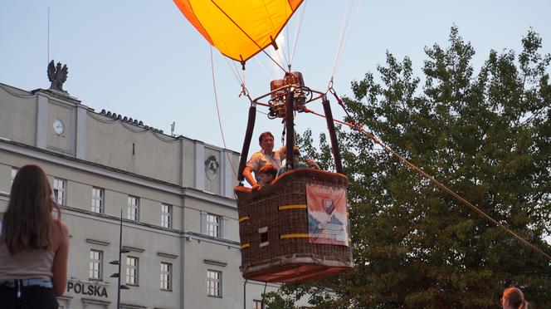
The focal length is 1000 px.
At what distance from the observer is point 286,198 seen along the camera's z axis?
1252 centimetres

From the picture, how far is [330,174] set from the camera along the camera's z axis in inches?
504

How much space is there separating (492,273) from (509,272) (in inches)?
61.3

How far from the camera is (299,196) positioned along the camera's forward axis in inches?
492

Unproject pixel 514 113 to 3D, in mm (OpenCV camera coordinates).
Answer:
(6925, -1192, 28891)

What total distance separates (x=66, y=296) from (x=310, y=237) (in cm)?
3646

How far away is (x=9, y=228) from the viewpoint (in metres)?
5.72

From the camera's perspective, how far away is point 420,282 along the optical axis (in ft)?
86.1

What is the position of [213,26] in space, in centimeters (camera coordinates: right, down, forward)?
(-97, -201, 1558)

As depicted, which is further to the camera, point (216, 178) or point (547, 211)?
point (216, 178)

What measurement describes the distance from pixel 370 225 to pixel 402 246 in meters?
1.17

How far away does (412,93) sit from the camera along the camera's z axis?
31016 millimetres

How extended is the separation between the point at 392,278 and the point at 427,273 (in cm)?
90

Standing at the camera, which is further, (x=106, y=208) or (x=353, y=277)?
(x=106, y=208)

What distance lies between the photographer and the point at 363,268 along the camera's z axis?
87.4 ft

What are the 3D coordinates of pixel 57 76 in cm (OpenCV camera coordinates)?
(-1091, -393, 4984)

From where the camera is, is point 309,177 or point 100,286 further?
point 100,286

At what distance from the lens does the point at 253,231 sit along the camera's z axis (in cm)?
1310

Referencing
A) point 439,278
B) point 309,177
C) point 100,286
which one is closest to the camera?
point 309,177

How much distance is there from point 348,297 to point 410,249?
7.52ft

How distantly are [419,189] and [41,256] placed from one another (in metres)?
21.5

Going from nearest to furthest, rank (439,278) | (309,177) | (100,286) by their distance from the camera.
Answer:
1. (309,177)
2. (439,278)
3. (100,286)

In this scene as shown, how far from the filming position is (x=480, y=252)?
83.5 ft
